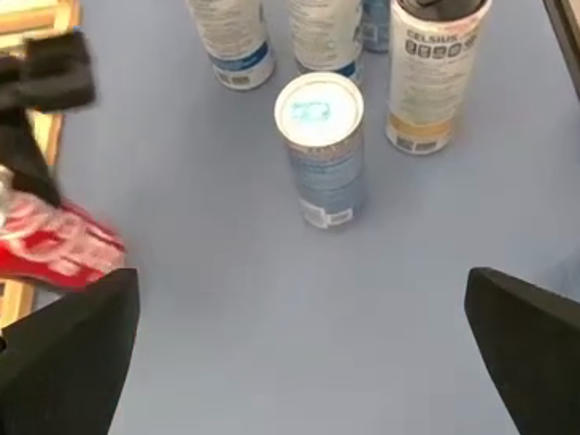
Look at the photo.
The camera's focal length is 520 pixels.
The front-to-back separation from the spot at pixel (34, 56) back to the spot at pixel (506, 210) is fifteen centimetres.
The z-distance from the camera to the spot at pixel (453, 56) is thirty-two centimetres.
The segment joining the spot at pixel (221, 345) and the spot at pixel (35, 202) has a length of seventeen centimetres.
